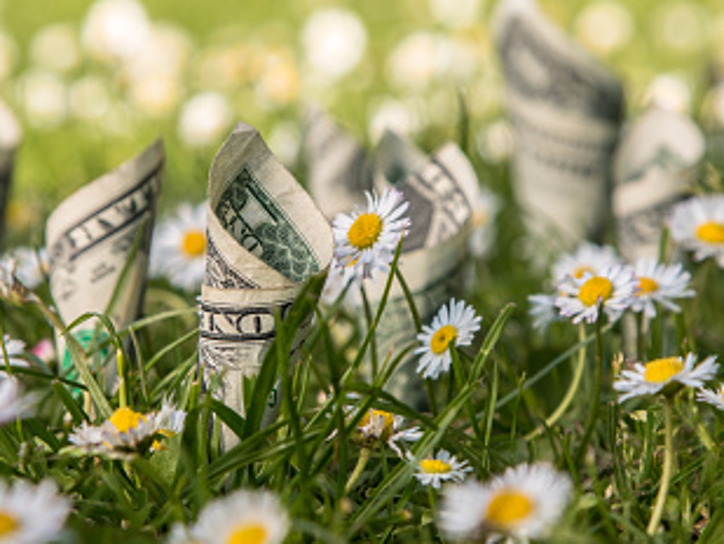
Camera distance of the dollar bill seen at <254, 263> (centimetres)?
Answer: 32.6 cm
